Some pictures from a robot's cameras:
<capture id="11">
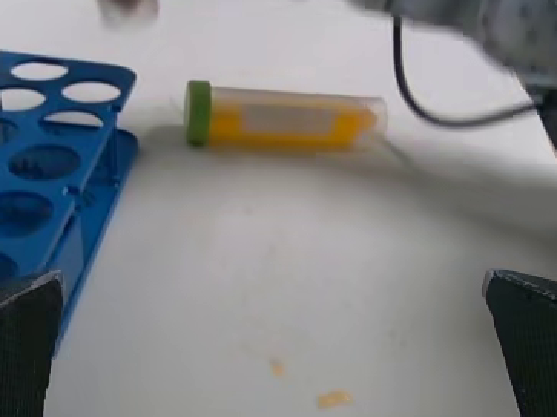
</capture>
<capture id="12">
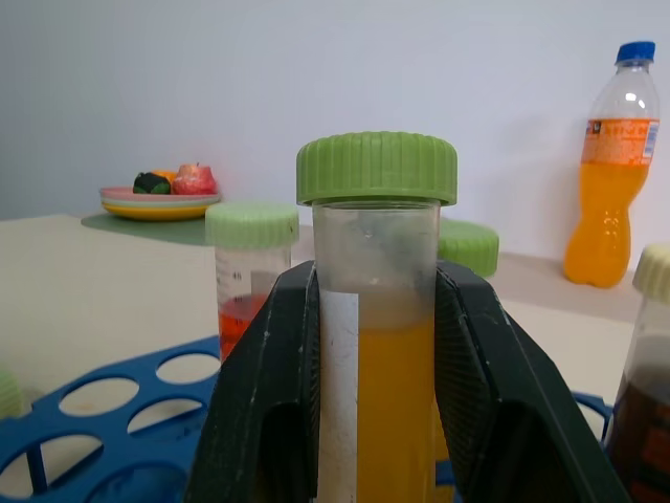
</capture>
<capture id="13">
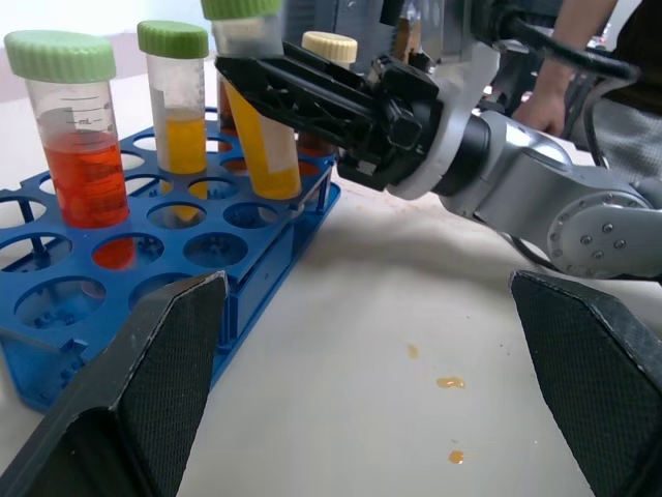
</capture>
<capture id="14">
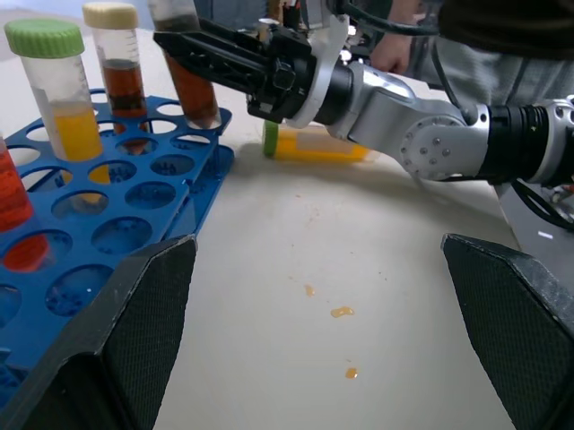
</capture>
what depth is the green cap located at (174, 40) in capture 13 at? 19.9 cm
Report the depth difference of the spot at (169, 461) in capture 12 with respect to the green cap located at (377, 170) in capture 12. 5.2 cm
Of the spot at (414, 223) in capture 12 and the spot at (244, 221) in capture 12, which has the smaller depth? the spot at (414, 223) in capture 12
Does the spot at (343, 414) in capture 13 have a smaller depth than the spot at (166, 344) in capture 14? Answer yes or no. no
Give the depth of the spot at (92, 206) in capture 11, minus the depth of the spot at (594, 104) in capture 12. -15.6 cm
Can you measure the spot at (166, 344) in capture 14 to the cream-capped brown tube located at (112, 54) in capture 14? 24.6 cm
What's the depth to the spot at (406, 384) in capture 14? 17.6 cm
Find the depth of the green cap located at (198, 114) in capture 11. 33.8 cm
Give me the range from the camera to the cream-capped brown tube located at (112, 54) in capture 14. 25.0 cm
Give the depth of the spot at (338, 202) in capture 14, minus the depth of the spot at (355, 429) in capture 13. 12.5 cm
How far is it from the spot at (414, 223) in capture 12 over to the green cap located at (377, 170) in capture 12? 1.3 cm
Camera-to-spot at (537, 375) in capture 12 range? 6.0 cm
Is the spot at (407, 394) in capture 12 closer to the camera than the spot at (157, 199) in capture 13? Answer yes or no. yes
